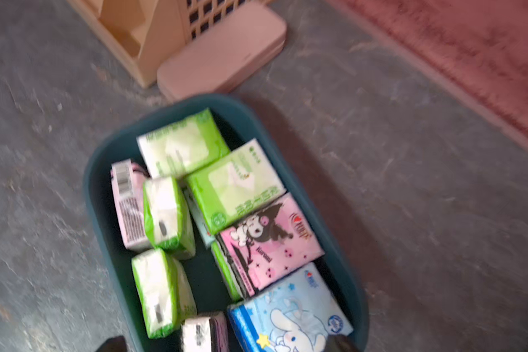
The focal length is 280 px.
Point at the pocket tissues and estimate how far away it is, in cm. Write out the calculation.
Position in the image: (236, 202)
Edges: (197, 207), (272, 164)
Span in the image = sqrt((272 - 197)**2 + (207 - 164)**2) = 86 px
True span ~ 7.3 cm
Depth = focal length * true span / span in the image = 280 * 7.3 / 86 = 23.8 cm
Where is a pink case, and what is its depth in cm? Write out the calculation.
Position in the image: (223, 49)
Edges: (167, 97), (280, 16)
Span in the image = sqrt((280 - 167)**2 + (97 - 16)**2) = 139 px
True span ~ 16.8 cm
Depth = focal length * true span / span in the image = 280 * 16.8 / 139 = 33.8 cm
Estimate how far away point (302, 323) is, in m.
0.205
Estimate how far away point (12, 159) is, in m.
0.327
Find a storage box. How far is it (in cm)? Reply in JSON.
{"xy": [202, 101], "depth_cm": 26.9}
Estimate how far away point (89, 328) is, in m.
0.265
